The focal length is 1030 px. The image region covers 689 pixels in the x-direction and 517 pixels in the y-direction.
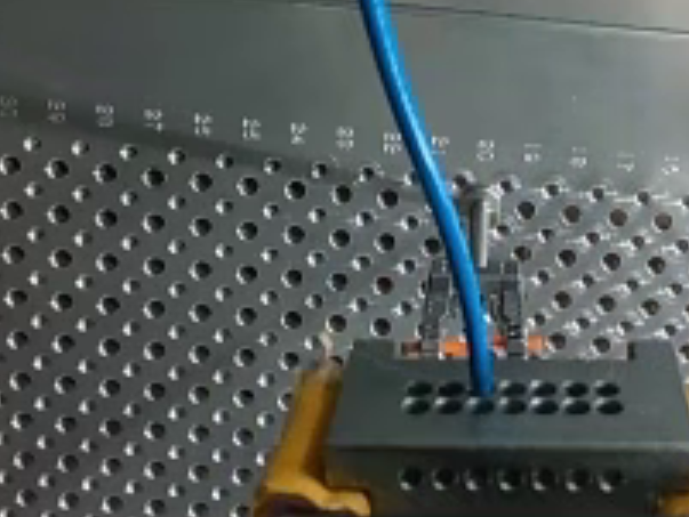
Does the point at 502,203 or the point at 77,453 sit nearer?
the point at 502,203

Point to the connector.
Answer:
[515, 415]

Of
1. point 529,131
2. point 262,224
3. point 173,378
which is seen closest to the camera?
point 529,131

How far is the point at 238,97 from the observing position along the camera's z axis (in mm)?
443

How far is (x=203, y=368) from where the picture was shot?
0.483 m

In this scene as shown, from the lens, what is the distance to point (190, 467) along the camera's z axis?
0.499 metres

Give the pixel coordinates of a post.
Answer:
(474,251)

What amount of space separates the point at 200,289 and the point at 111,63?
103 millimetres

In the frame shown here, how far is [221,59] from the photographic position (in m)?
0.439

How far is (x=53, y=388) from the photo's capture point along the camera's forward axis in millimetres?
495

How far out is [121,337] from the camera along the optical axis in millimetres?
483

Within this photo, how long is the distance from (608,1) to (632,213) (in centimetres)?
9.1

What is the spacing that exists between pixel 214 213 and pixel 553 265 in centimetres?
14.9

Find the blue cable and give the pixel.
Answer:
(392,80)

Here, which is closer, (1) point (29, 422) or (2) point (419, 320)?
(2) point (419, 320)

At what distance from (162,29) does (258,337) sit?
139mm

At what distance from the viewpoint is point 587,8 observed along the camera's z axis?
0.412 m

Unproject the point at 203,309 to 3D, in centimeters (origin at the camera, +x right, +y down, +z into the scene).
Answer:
(-6.2, 2.3, 47.9)

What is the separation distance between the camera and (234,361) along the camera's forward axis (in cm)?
48.0

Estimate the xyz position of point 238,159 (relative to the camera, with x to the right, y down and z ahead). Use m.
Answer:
(-0.044, -0.042, 0.451)
